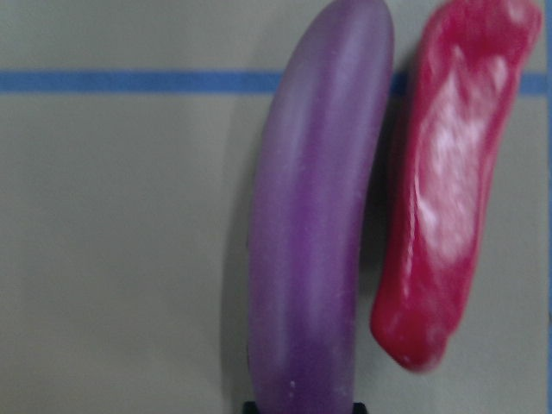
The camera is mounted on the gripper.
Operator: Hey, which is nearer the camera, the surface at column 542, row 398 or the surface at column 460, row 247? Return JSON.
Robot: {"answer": "surface at column 460, row 247"}
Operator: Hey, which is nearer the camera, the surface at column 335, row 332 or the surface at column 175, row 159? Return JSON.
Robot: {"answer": "surface at column 335, row 332"}
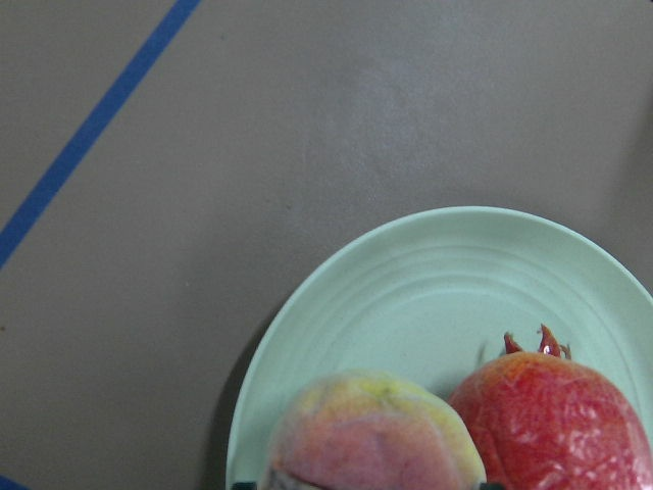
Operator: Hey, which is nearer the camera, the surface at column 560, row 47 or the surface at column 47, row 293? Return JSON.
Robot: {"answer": "surface at column 47, row 293"}
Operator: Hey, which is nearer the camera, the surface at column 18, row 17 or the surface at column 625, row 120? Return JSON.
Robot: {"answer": "surface at column 18, row 17"}
